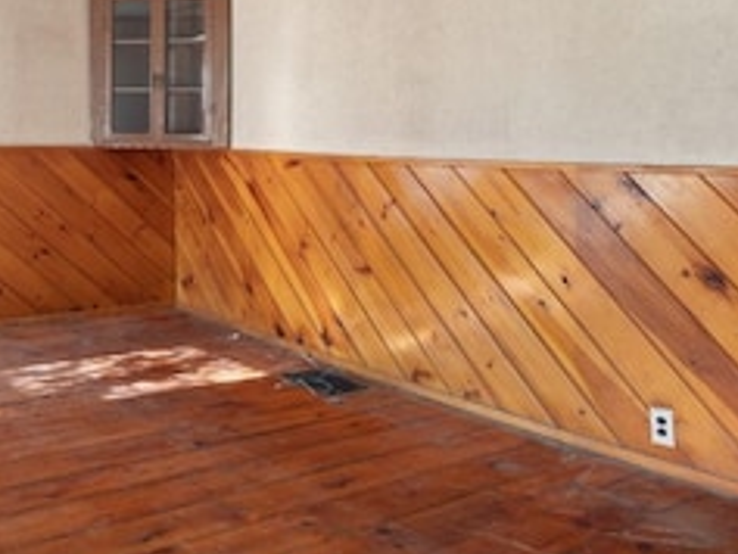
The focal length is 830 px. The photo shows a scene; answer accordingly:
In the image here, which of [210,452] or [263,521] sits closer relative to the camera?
[263,521]

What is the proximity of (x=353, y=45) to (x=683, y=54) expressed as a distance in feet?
5.24

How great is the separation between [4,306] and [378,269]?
234cm

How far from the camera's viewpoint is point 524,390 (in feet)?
12.5

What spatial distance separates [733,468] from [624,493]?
0.38 m

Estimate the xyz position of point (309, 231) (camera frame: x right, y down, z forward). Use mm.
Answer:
(-354, -258, 4659)

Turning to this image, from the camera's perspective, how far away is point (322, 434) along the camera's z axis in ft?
11.6

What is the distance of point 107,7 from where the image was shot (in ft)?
15.9

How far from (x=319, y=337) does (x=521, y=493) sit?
1.80 meters

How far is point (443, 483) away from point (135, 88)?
3.13 metres

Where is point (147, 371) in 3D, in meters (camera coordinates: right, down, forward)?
(-1.14, 0.49, 4.20)

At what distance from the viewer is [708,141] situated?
324 centimetres

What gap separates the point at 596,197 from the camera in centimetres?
350

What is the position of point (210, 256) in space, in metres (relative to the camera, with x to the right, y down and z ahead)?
(-1.06, -0.14, 5.41)

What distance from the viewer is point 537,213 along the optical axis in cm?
367

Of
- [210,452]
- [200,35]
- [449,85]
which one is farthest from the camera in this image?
[200,35]

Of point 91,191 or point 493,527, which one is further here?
point 91,191

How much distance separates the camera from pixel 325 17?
14.5 feet

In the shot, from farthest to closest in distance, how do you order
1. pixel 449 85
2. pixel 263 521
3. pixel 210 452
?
pixel 449 85
pixel 210 452
pixel 263 521

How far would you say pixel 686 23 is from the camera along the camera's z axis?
3222mm

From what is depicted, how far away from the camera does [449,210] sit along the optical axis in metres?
3.97

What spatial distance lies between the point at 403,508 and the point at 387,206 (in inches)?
67.5

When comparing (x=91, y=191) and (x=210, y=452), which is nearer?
(x=210, y=452)
